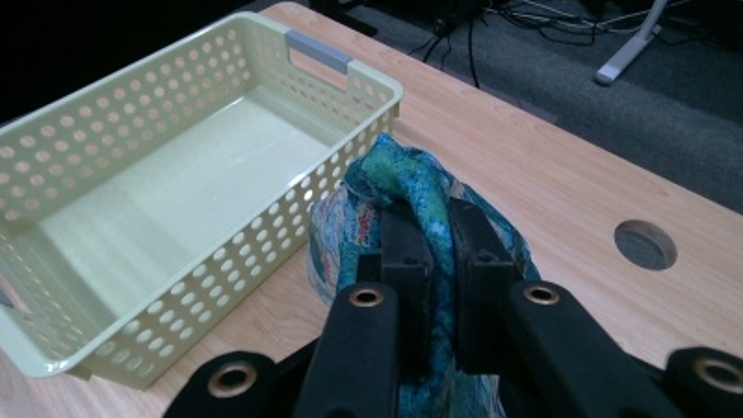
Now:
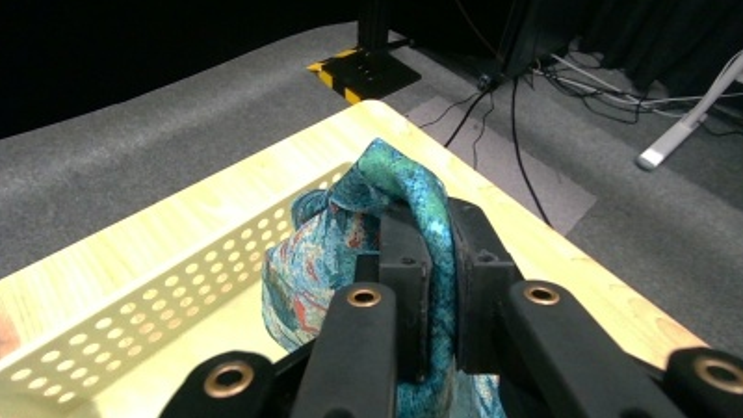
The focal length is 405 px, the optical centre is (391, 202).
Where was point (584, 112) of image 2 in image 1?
[540, 41]
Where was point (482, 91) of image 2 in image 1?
[438, 36]
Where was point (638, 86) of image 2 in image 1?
[591, 10]
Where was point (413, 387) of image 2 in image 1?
moved
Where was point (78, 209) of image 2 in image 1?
hidden
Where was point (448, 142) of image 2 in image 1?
hidden
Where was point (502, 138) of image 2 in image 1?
[461, 75]
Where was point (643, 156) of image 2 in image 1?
[600, 73]
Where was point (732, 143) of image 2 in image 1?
[688, 50]
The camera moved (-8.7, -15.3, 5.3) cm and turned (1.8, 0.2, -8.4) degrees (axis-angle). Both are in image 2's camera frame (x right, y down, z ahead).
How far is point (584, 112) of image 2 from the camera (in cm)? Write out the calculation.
In image 1: (540, 41)
Lens distortion: small
Without the rotation = (540, 41) rotated by (-1.8, -0.2, 8.4) degrees = (557, 79)
Disparity in y = 79 - 112 = -33 px
Pixels from centre = 79 - 202 = -123 px
Depth = (focal length · move down - pixels from centre · move ahead) / disparity = (405 · (-15.3) - (-123) · 5.3) / (-33) = (-6196.5 - (-651.9)) / (-33) = -5544.6 / (-33) = 168.0 cm
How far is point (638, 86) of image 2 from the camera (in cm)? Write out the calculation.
In image 1: (591, 10)
Lens distortion: small
Without the rotation = (591, 10) rotated by (-1.8, -0.2, 8.4) degrees = (611, 56)
Disparity in y = 56 - 86 = -30 px
Pixels from centre = 56 - 202 = -146 px
Depth = (focal length · move down - pixels from centre · move ahead) / disparity = (405 · (-15.3) - (-146) · 5.3) / (-30) = (-6196.5 - (-773.8)) / (-30) = -5422.7 / (-30) = 180.8 cm
